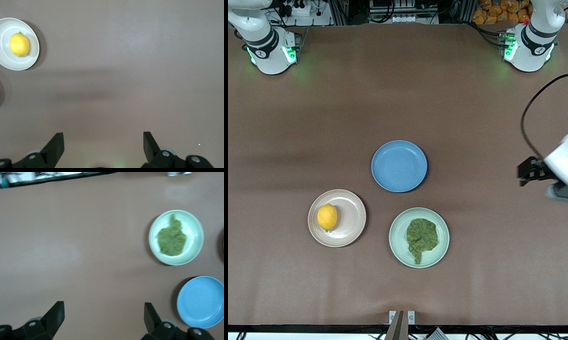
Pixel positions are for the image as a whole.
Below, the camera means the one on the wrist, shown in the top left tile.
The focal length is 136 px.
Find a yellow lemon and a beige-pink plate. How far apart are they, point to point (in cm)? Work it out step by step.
Yellow lemon: at (19, 44), depth ≈ 47.9 cm
Beige-pink plate: at (6, 61), depth ≈ 54.9 cm
Difference in the image plane ≈ 11.2 cm
Depth difference = 54.9 - 47.9 = 7.0 cm
Total distance = √(difference in the image plane² + depth difference²) = √(11.2² + 7.0²) = 13.2 cm
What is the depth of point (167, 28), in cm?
51.9
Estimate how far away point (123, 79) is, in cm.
56.6
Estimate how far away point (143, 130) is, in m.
0.61
